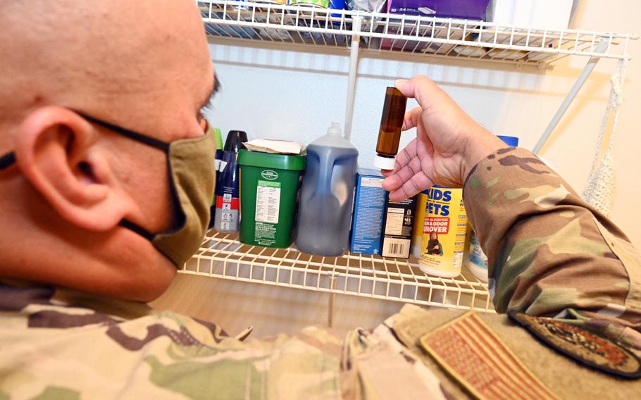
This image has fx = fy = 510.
Operator: Teleop here, how wide is the green plastic container so I can set the jaws in cm? A rough figure will do. Just the number.
Robot: 12
Operator: will need to grip the blue detergent box, how wide is it
(Unit: cm) A rough figure will do. Just the number.
Robot: 6
Operator: The length of the blue detergent box is what in cm? A rough figure will do. Just the number.
Robot: 18
Operator: Say how far the green plastic container at (269, 197) is from the blue plastic jug at (327, 194). (Unit: cm) A rough figure will do. Just the number.
Robot: 12
Operator: How much does the green plastic container measure along its longest side in cm? A rough figure will do. Just the number.
Robot: 19
Operator: Could you tell me how long the blue plastic jug is in the real world in cm? A rough figure will do. Just the number.
Robot: 28
